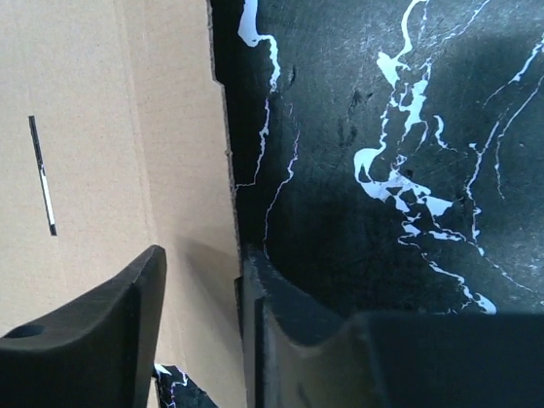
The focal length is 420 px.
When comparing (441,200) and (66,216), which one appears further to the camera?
(66,216)

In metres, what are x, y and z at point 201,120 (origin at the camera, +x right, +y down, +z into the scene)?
(-0.025, -0.029, 0.145)

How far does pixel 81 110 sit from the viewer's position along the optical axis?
17.3 centimetres

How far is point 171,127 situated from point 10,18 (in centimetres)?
10.2

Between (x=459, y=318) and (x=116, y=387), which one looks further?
(x=116, y=387)

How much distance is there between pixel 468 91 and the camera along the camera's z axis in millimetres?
122

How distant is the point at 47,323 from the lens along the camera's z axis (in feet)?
0.241

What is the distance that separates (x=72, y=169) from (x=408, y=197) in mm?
142

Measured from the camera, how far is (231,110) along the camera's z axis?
0.149m

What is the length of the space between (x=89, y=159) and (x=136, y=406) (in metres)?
0.121

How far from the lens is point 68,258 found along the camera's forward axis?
19.8 cm

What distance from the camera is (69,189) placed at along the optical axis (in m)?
0.187

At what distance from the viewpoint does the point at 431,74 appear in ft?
0.407

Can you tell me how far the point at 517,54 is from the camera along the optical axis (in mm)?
116

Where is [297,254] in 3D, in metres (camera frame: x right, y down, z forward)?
(0.008, 0.018, 0.153)

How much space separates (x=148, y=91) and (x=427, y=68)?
0.095 metres

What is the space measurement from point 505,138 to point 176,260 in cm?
11.9

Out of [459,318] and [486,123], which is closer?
[459,318]

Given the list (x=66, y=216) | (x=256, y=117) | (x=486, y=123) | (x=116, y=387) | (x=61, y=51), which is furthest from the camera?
(x=66, y=216)

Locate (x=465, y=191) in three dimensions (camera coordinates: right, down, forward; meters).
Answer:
(0.055, -0.004, 0.128)

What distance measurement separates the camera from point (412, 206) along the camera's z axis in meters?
0.134

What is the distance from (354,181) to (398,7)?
5.2 cm

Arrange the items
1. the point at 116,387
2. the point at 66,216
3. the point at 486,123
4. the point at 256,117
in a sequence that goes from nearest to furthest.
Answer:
the point at 116,387 → the point at 486,123 → the point at 256,117 → the point at 66,216
